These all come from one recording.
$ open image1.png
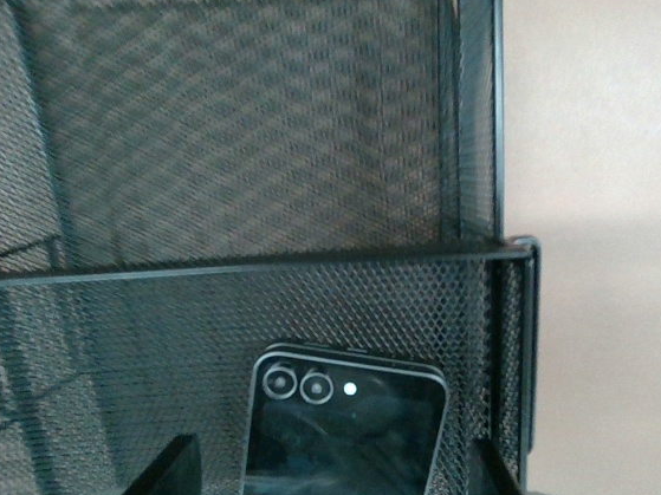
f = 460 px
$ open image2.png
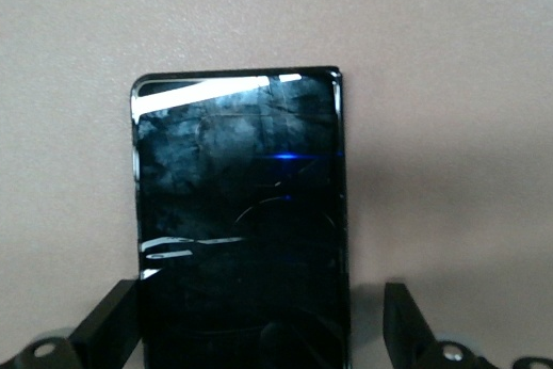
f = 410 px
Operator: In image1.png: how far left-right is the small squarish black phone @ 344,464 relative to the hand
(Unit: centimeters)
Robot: 0.1 right
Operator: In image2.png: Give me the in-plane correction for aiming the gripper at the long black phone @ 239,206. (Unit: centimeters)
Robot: 0.8 left, then 4.0 up
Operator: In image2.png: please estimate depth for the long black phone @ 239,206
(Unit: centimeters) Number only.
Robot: 14.1
